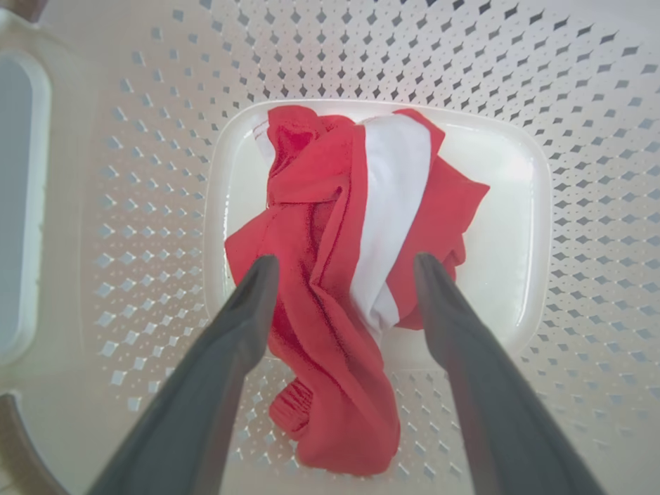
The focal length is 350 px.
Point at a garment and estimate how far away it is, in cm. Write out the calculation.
Position in the image: (327, 232)
Endpoints: (280, 428), (391, 114)
Size in pixels = sqrt((391 - 280)^2 + (428 - 114)^2) = 333 px
Real size ≈ 17.2 cm
Depth = focal length * real size / size in pixels = 350 * 17.2 / 333 = 18.1 cm
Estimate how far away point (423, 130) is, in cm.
19.2
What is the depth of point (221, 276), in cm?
24.7
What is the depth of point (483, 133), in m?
0.259
